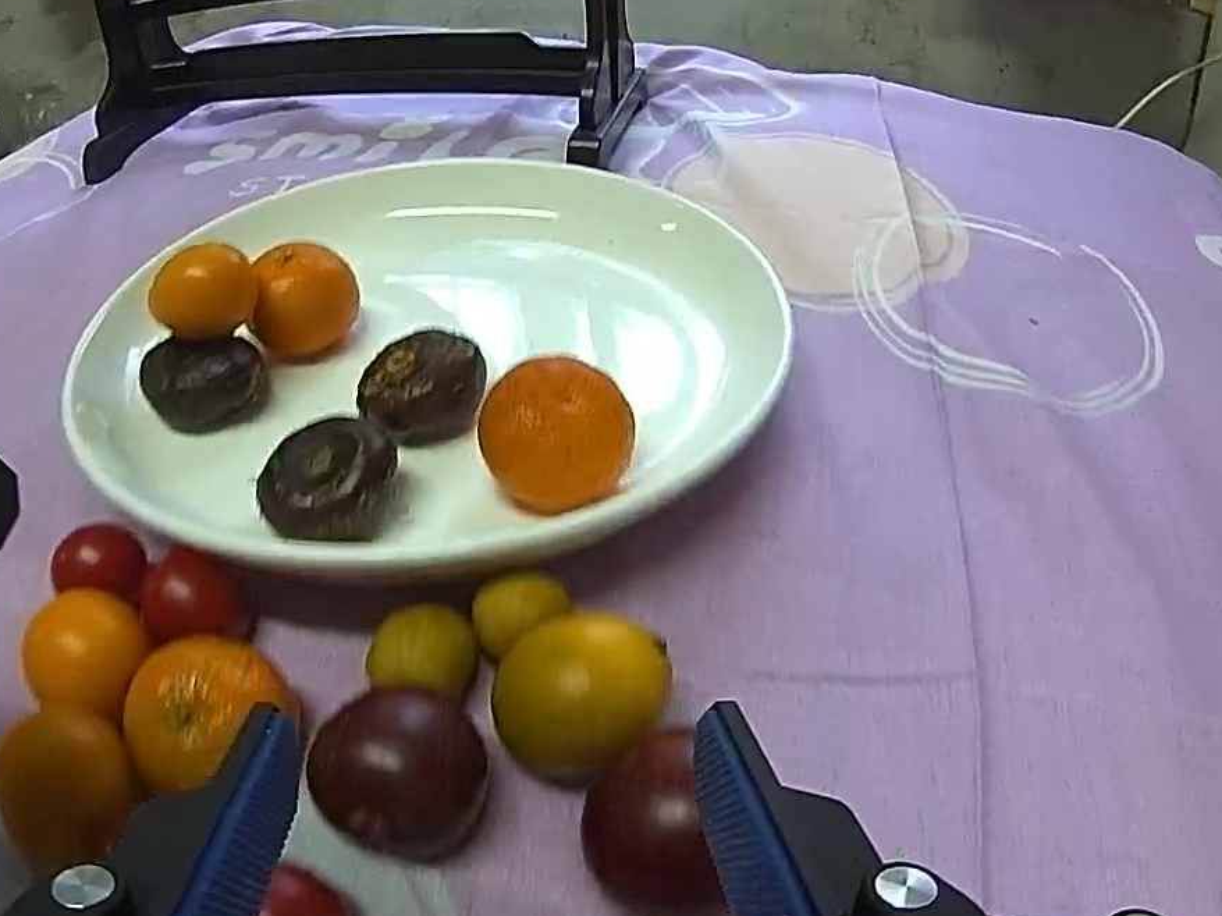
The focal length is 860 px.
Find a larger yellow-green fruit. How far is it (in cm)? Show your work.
Pixel: (582, 682)
Endpoints: (505, 746), (650, 633)
Apparent size = sqrt((650 - 505)^2 + (746 - 633)^2) = 184 px
Actual size ≈ 4.1 cm
Distance from the camera = focal length * actual size / apparent size = 860 * 4.1 / 184 = 19.2 cm
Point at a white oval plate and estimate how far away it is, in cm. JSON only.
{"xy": [521, 255], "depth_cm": 35.6}
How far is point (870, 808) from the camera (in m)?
0.180
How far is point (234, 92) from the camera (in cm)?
52.1
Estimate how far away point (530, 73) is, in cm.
45.7
